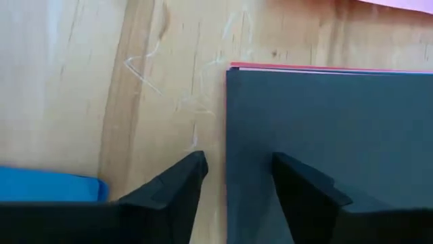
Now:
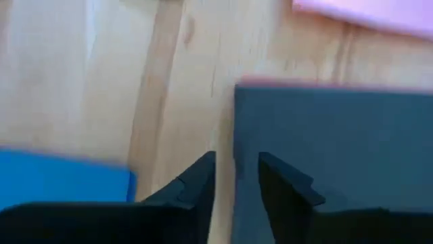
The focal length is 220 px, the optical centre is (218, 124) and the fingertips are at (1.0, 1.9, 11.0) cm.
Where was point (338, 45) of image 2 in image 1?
[331, 28]
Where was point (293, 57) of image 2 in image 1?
[282, 43]
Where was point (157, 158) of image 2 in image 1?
[133, 166]
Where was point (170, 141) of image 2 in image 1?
[147, 146]
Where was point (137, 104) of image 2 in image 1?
[106, 104]
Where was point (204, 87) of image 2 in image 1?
[184, 81]
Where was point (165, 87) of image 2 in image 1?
[138, 83]
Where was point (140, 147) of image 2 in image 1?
[111, 155]
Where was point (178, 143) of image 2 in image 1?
[156, 148]
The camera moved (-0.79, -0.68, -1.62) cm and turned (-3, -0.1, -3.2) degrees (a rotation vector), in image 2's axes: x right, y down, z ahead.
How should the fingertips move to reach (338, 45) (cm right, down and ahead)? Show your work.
In image 1: (331, 28)
Lens distortion: small
Without the rotation = (331, 28) rotated by (3, 0.1, 3.2) degrees = (340, 21)
Parallax in y = 21 - 45 = -24 px
Pixels from centre = 21 - 124 = -103 px
Depth = (focal length × move down - pixels from centre × move ahead) / parallax = (220 × (-0.68) - (-103) × (-1.62)) / (-24) = (-149.6 - 166.86) / (-24) = -316.46 / (-24) = 13.2 cm
Right of the camera = (x - centre x) × depth / focal length = (338 - 218) × 13.2 / 220 = 7.2 cm
Down from the camera = (y - centre y) × depth / focal length = (45 - 124) × 13.2 / 220 = -4.7 cm
From the fingertips = (right, down, depth) - fingertips = (7.2, -4.7, 13.2) - (1.0, 1.9, 11.0) = (6.2, -6.6, 2.2) cm
Would closing now pinch that exact spot? no
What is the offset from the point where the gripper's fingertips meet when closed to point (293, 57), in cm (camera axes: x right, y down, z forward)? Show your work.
In image 1: (282, 43)
Lens distortion: small
Without the rotation = (282, 43) rotated by (3, 0.1, 3.2) degrees = (289, 33)
Parallax in y = 33 - 57 = -24 px
Pixels from centre = 33 - 124 = -91 px
Depth = (focal length × move down - pixels from centre × move ahead) / parallax = (220 × (-0.68) - (-91) × (-1.62)) / (-24) = (-149.6 - 147.42) / (-24) = -297.02 / (-24) = 12.4 cm
Right of the camera = (x - centre x) × depth / focal length = (293 - 218) × 12.4 / 220 = 4.2 cm
Down from the camera = (y - centre y) × depth / focal length = (57 - 124) × 12.4 / 220 = -3.8 cm
From the fingertips = (right, down, depth) - fingertips = (4.2, -3.8, 12.4) - (1.0, 1.9, 11.0) = (3.2, -5.7, 1.4) cm
Would closing now pinch that exact spot? no
